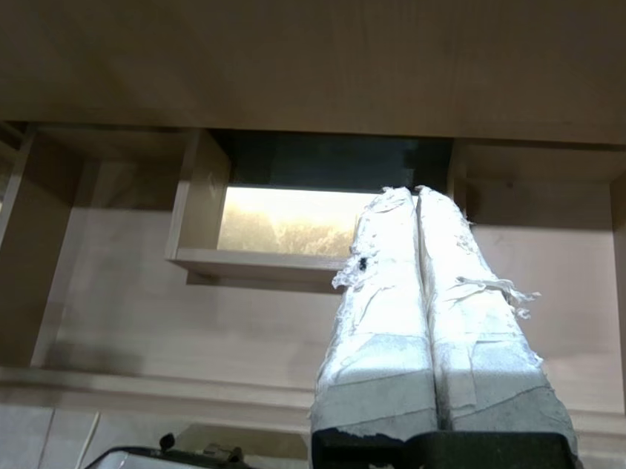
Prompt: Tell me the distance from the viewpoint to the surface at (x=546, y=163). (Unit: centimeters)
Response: About 65.8 centimeters.

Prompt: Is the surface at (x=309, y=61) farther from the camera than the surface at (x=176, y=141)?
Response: No.

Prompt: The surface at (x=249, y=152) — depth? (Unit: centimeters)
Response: About 84.7 centimeters.

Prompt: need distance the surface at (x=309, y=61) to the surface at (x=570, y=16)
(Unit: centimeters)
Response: About 23.9 centimeters.

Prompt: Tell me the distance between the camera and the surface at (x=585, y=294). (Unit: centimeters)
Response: About 65.7 centimeters.

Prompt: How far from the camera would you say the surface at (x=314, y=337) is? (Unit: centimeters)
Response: About 71.0 centimeters.

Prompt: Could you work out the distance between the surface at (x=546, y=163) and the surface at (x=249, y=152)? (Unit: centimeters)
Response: About 48.8 centimeters.

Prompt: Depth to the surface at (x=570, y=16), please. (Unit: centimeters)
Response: About 35.8 centimeters.

